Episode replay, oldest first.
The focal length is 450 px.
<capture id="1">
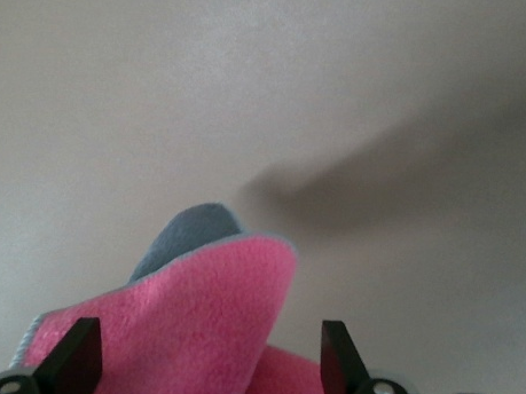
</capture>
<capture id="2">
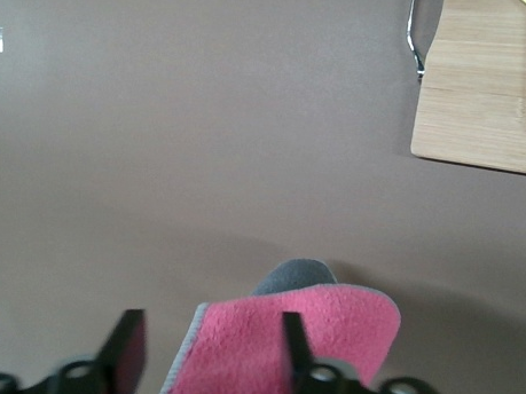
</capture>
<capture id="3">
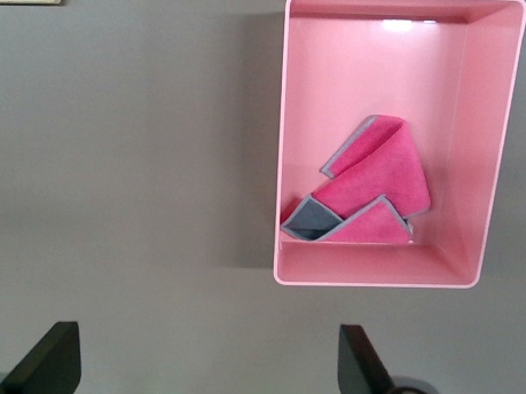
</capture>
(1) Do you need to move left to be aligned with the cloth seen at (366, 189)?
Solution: no
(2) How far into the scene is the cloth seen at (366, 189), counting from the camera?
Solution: 57.3 centimetres, roughly.
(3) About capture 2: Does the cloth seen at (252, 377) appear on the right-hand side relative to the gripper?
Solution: yes
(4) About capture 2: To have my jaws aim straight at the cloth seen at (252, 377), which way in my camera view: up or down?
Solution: The answer is down.
